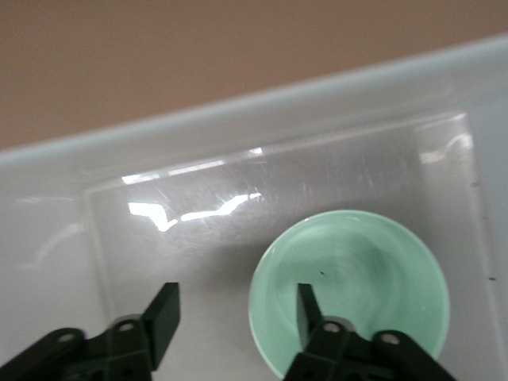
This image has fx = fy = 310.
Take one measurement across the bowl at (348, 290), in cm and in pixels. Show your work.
Physical span ≈ 12.9 cm
Edges: (249, 301), (443, 277)
Apparent span = √((443 − 249)² + (301 − 277)²) = 195 px
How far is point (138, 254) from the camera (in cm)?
24.1
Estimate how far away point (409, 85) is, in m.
0.157
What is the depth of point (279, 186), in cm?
23.4
